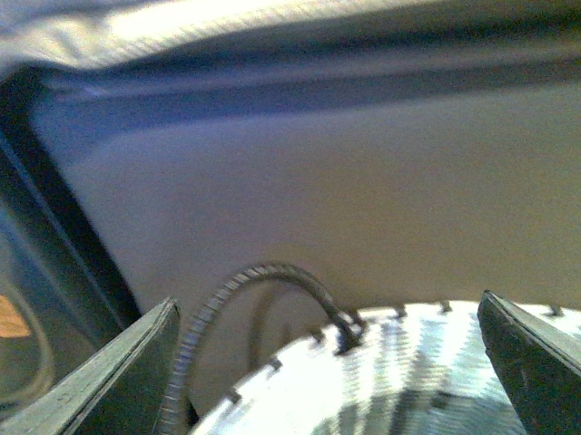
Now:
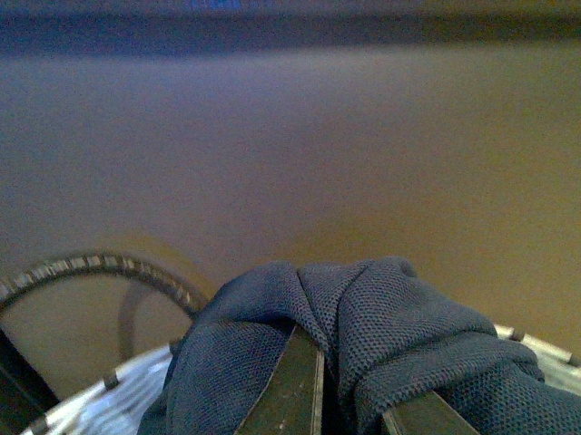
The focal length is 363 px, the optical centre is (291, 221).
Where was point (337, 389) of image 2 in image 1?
on the gripper
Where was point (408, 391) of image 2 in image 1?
on the gripper
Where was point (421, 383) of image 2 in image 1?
on the gripper
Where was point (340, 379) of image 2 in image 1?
on the gripper
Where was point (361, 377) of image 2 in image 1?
on the gripper
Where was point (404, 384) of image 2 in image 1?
on the gripper
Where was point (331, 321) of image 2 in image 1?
on the gripper
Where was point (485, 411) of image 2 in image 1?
on the gripper
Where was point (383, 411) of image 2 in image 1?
on the gripper
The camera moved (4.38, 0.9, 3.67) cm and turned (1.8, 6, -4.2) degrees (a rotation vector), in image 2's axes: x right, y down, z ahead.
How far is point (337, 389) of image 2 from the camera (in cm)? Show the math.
Same point in image 1: it moves with the camera, so can't triangulate
Depth ≈ 7.4 cm
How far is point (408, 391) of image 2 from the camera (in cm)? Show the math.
Same point in image 1: it moves with the camera, so can't triangulate
Depth ≈ 6.5 cm
